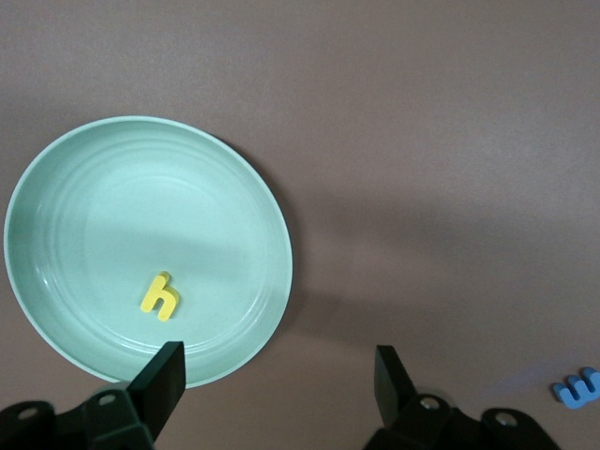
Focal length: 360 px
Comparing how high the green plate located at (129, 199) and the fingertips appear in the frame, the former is higher.
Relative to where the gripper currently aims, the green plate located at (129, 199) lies 11.6 cm left and 7.5 cm up.
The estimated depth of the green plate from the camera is 26.4 cm.
